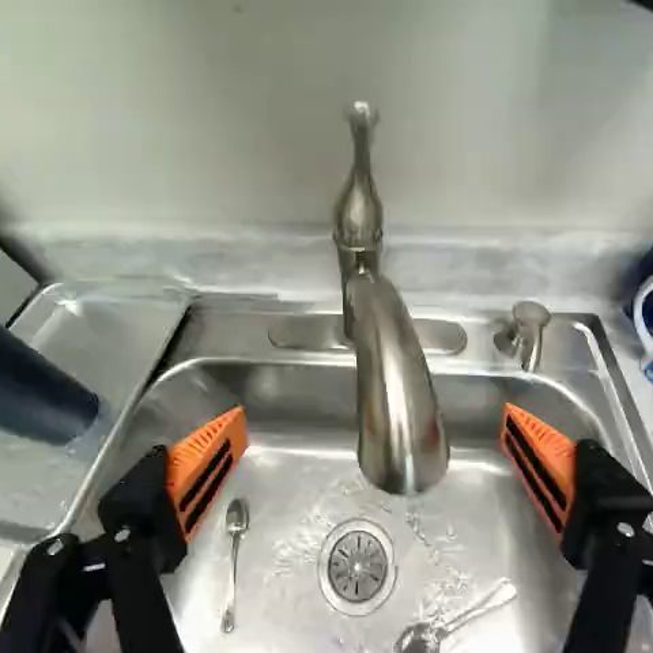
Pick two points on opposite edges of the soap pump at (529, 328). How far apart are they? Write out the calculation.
Physical span: about 7.3 cm
Endpoints: (510, 357), (544, 308)
Apparent span = sqrt((544 - 510)^2 + (357 - 308)^2) = 60 px
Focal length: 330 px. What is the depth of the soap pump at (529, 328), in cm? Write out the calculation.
Distance = focal length * physical span / apparent span = 330 * 7.3 / 60 = 40.1 cm
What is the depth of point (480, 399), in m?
0.441
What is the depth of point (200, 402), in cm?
47.4
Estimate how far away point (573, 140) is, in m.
0.326
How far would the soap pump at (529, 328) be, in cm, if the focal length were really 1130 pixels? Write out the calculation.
Distance = focal length * physical span / apparent span = 1130 * 7.3 / 60 = 137.5 cm
